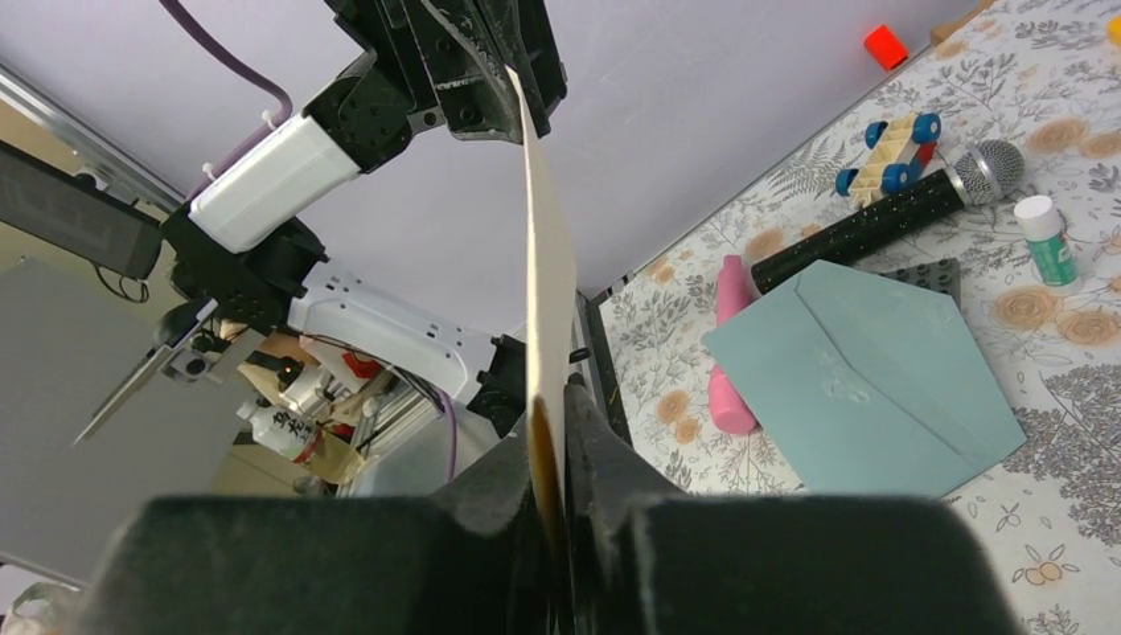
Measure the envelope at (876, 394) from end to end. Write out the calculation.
Real size ≈ 21.3 cm
Opposite edges: (797, 275), (943, 494)
Size in pixels = √((943 − 797)² + (494 − 275)²) = 263 px
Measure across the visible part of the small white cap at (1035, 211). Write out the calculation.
Real size ≈ 2.8 cm
Opposite edges: (1028, 197), (1048, 237)
Size in pixels = √((1048 − 1028)² + (237 − 197)²) = 45 px
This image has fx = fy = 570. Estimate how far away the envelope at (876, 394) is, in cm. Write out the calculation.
Distance from the camera = focal length × real size ÷ size in pixels = 570 × 21.3 ÷ 263 = 46.2 cm
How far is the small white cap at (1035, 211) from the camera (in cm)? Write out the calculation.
Distance from the camera = focal length × real size ÷ size in pixels = 570 × 2.8 ÷ 45 = 35.5 cm
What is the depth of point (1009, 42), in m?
0.58
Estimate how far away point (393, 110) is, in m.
0.35
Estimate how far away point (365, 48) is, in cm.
33.6
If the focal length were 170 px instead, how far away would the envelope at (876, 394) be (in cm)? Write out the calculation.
Distance from the camera = focal length × real size ÷ size in pixels = 170 × 21.3 ÷ 263 = 13.8 cm
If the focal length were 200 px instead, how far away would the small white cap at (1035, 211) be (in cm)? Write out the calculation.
Distance from the camera = focal length × real size ÷ size in pixels = 200 × 2.8 ÷ 45 = 12.4 cm
